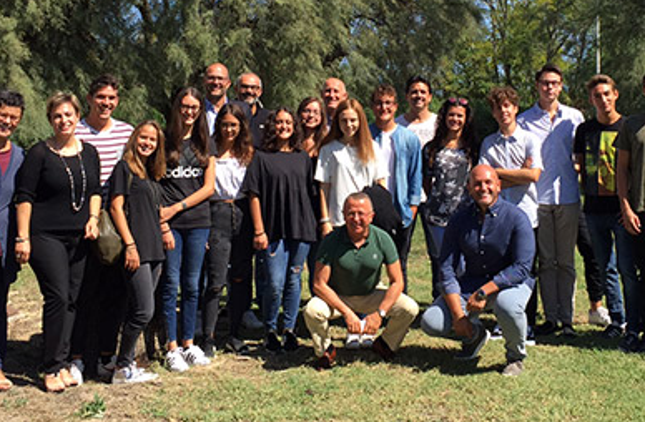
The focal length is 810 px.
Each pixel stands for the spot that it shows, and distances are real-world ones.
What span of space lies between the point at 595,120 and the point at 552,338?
1666 millimetres

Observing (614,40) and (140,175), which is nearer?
(140,175)

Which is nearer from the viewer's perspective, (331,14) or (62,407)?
(62,407)

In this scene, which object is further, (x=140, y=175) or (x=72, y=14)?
(x=72, y=14)

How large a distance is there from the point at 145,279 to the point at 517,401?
2.37m

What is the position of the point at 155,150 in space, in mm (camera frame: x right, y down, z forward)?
(-1064, -390, 5215)

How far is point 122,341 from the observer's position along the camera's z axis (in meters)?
5.18

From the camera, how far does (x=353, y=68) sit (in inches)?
856

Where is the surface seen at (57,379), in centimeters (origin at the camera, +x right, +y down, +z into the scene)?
(-163, 104, 516)

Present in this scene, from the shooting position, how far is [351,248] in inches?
215

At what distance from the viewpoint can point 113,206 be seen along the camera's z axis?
5.02m

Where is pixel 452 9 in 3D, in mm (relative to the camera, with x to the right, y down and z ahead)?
(3878, -6002, 23575)

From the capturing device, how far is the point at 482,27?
81.8 feet

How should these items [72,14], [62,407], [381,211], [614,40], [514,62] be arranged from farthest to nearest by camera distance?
[514,62] → [614,40] → [72,14] → [381,211] → [62,407]

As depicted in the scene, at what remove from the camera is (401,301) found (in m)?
5.45

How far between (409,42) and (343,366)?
19.1m

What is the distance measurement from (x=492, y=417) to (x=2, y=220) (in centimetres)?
312

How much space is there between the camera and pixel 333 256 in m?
5.51

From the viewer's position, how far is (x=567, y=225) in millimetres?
5953

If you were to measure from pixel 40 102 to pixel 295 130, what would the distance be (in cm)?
1323

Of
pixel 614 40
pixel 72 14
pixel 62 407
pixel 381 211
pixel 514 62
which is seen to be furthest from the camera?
pixel 514 62

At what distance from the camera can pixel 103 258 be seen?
4.98m

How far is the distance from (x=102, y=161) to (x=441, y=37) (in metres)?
19.9
